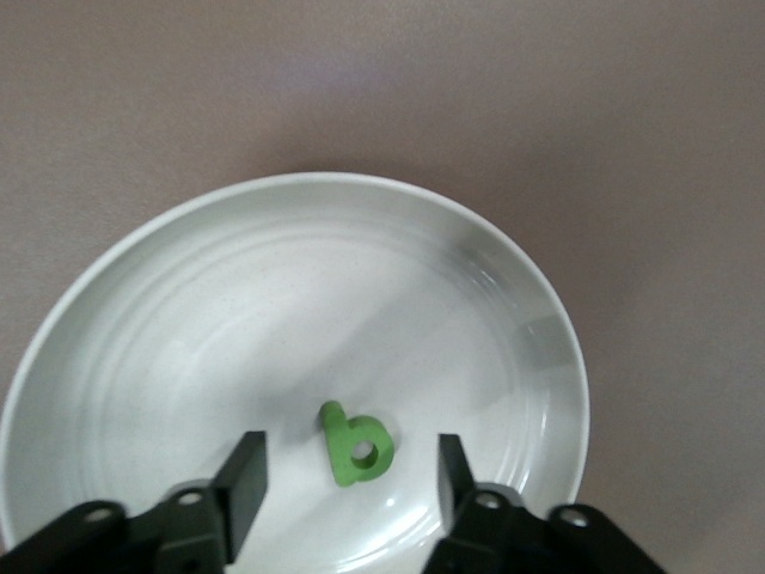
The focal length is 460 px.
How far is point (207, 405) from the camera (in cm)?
16.6
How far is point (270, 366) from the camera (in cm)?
16.9
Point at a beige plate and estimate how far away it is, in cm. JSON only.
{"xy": [239, 299], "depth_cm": 16.1}
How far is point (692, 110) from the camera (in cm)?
19.1
